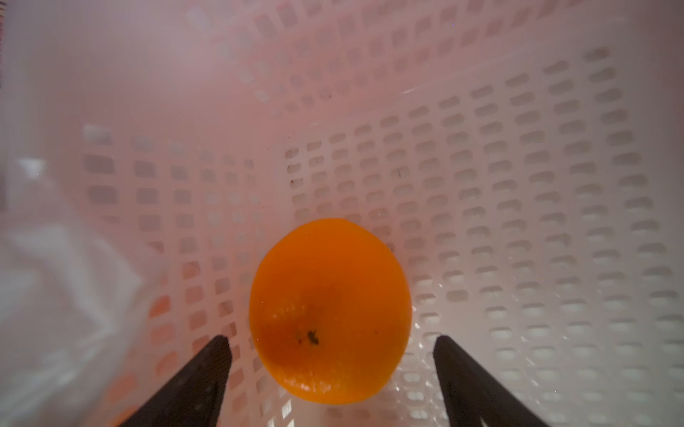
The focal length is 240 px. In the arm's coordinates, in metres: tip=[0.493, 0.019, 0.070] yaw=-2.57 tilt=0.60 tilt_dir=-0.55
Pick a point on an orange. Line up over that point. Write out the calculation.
Orange: pixel (329, 296)
Where the gripper would land: (332, 349)
Offset right in the image ≈ 0.000 m
Offset up in the image ≈ 0.020 m
Image right, in the arm's axes = (cos(yaw), sin(yaw)) = (cos(-2.57), sin(-2.57)) = (-0.841, -0.541)
Image up, in the arm's axes = (-sin(yaw), cos(yaw)) = (0.541, -0.841)
Move = offset right × image right + offset up × image up = 0.000 × (-0.841, -0.541) + 0.020 × (0.541, -0.841) = (0.011, -0.017) m
New position = tip + move = (0.493, 0.019) + (0.011, -0.017) = (0.504, 0.002) m
Distance to move = √(0.011² + (-0.017)²) = 0.02025 m
Already lined up (within 0.02 m)? 0.02025 ≥ 0.02, so no
